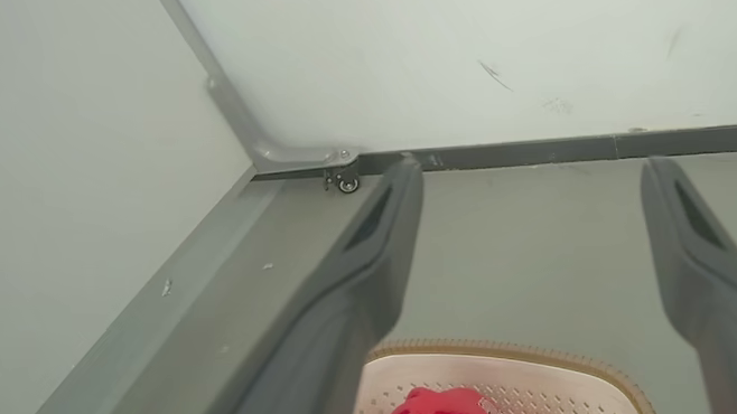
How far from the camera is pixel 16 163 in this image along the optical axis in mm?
832

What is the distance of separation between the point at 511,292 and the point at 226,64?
2.160ft

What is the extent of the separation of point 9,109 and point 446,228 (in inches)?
23.86

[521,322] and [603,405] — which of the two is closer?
[603,405]

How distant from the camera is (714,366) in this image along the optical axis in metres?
0.071

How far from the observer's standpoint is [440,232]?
2.973 ft

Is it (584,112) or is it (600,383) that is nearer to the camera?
(600,383)

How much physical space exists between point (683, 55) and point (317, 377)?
30.70 inches

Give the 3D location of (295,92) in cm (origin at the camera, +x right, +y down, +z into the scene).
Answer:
(-12.3, -20.5, 104.3)

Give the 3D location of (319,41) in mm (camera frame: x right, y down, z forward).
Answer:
(-74, -269, 942)

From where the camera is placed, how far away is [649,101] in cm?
75.1

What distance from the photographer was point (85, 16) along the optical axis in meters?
0.923

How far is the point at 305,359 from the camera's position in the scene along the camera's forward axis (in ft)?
0.263

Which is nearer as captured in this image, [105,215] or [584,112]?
[584,112]

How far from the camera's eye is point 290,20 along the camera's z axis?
0.941 m

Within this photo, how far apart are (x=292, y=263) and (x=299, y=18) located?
1.317 ft

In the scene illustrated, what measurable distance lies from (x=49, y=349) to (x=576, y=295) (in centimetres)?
70.2

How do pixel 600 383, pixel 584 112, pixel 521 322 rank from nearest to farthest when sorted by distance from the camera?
pixel 600 383
pixel 521 322
pixel 584 112

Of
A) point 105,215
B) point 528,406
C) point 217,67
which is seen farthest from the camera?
point 217,67

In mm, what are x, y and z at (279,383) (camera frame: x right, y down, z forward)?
(-11, 23, 77)

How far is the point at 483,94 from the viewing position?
0.872m

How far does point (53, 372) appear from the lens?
0.843 metres

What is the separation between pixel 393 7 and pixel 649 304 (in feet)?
1.843
